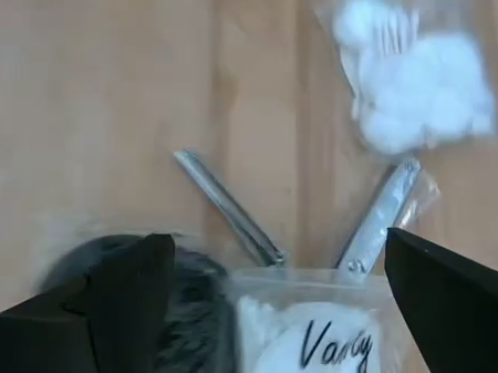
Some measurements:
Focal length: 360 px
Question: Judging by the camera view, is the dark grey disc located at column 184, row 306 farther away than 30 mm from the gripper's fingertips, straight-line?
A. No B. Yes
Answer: B. Yes

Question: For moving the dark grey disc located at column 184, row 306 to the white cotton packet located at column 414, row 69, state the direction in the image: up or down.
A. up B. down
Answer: A. up

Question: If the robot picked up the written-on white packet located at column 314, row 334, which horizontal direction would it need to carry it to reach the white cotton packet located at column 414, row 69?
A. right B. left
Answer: A. right

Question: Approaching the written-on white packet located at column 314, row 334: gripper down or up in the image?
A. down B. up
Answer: A. down

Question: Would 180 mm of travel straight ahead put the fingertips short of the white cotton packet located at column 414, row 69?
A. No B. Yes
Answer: A. No

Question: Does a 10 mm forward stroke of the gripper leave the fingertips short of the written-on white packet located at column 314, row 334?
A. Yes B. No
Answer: A. Yes

